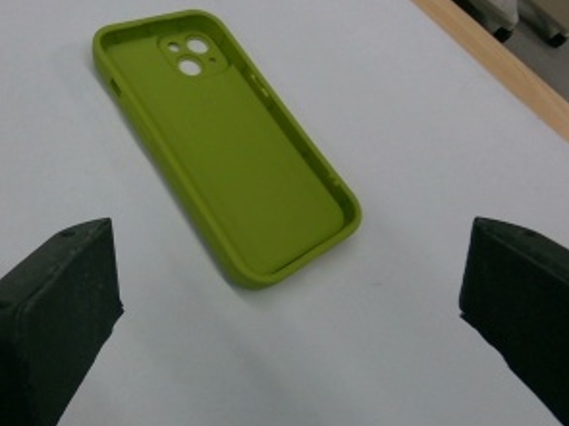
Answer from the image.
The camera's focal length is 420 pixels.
What depth does the camera see the point at [27, 182] at (mm)?

About 167 millimetres from the camera.

Is the point at [6, 384] out past 40 millimetres from the camera?

yes

For this image, determine the depth of the point at [101, 49]. (in mm)

199 millimetres, roughly.

What's the spatial distance between the point at [423, 394] and the point at [78, 130] (mm)?

Around 197 millimetres.

Which is further off, the point at [78, 130] or the point at [265, 35]?

The point at [265, 35] sits farther back.

